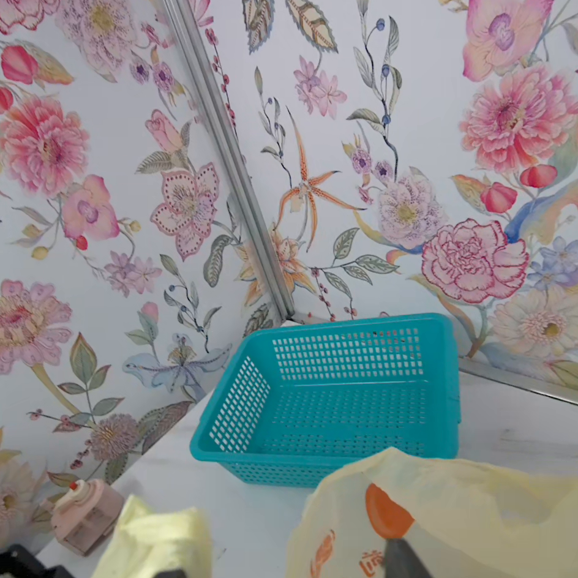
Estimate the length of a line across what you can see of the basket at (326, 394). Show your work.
Physical span ~ 36.1 cm
Edges: (203, 417), (458, 391)
Span in the image = sqrt((458 - 203)**2 + (417 - 391)**2) = 256 px
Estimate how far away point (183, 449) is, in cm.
73.2
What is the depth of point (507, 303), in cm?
60.6
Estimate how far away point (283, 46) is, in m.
0.62
